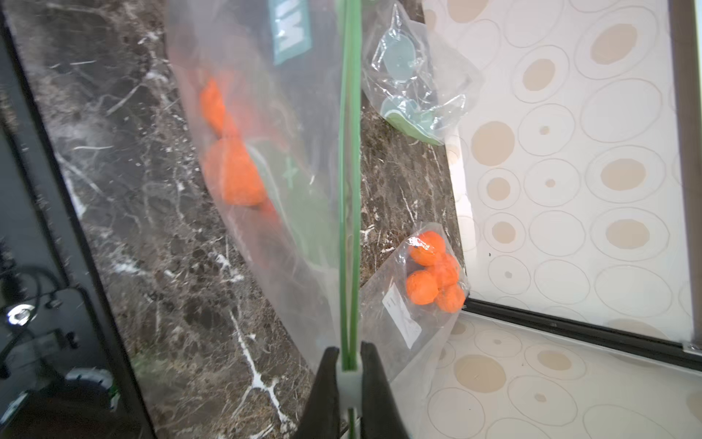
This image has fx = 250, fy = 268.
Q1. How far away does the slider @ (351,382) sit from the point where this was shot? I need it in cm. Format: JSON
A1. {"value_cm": 7.5}

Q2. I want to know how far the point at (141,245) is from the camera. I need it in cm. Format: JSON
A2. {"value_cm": 26.3}

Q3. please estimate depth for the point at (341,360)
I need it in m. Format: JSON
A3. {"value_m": 0.081}

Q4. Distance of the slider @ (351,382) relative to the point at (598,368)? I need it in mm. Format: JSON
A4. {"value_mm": 686}

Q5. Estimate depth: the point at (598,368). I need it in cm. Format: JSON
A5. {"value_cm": 48.8}

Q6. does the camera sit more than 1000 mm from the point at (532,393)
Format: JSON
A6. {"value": false}

